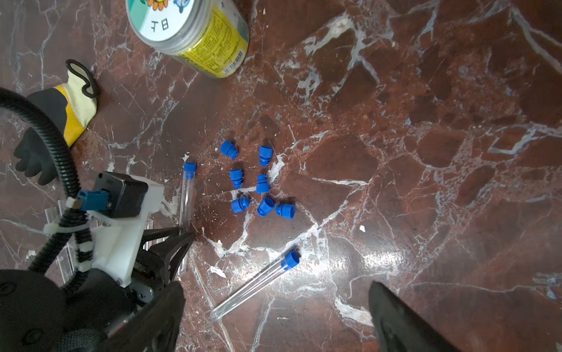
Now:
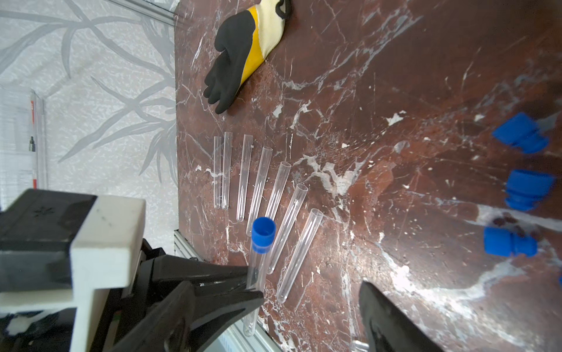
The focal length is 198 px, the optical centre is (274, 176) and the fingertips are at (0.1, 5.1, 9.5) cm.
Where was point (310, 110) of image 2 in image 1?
[136, 161]
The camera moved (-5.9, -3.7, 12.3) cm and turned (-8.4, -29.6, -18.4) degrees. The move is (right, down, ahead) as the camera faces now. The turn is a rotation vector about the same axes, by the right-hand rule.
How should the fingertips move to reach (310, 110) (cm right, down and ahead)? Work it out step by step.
Match in image 1: (136, 161)
Lens distortion: small
With the camera's turn undone = (136, 161) rotated by (8.4, 29.6, 18.4) degrees = (266, 114)
Parallax in x = 266 − 310 = -44 px
Pixels from centre = 266 − 274 = -8 px
Depth = (focal length × move right − pixels from centre × move ahead) / parallax = (198 × (-5.9) − (-8) × 12.3) / (-44) = (-1168.2 − (-98.4)) / (-44) = -1069.8 / (-44) = 24.3 cm
Right of the camera ≈ 4.4 cm
Down from the camera ≈ -7.6 cm
From the fingertips = (right, down, depth) − fingertips = (4.4, -7.6, 24.3) − (0.1, 5.1, 9.5) = (4.3, -12.7, 14.8) cm
Between the fingers? no
